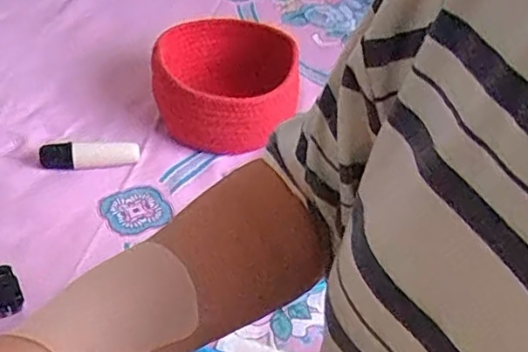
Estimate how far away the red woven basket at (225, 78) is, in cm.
87.5
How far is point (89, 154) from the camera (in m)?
0.817
